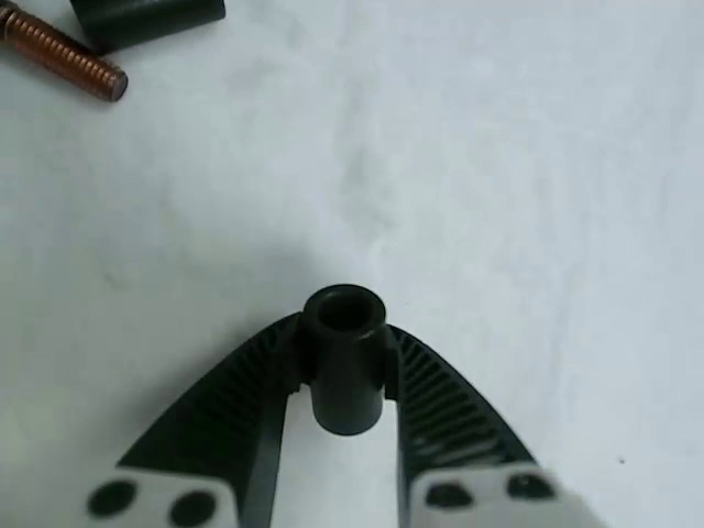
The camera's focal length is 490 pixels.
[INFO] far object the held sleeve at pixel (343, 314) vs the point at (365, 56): the point at (365, 56)
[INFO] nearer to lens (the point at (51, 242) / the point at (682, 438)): the point at (51, 242)
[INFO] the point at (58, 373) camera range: 0.123 m
